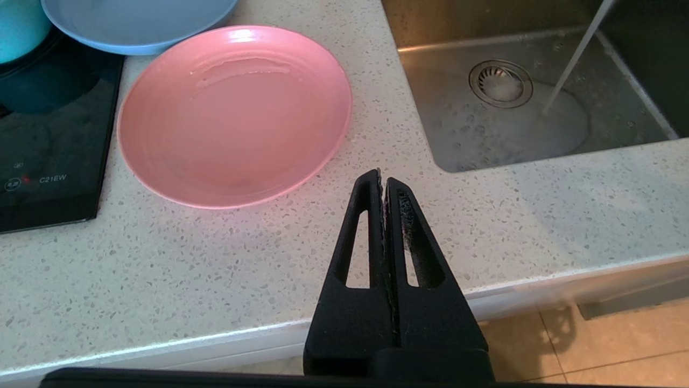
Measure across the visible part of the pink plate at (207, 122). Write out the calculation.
Real size ~ 20.2 cm
Endpoints: (119, 142), (351, 91)
Size in the image = sqrt((351 - 119)**2 + (142 - 91)**2) = 238 px
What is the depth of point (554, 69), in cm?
64.6
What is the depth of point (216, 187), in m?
0.296
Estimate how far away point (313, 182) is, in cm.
29.7
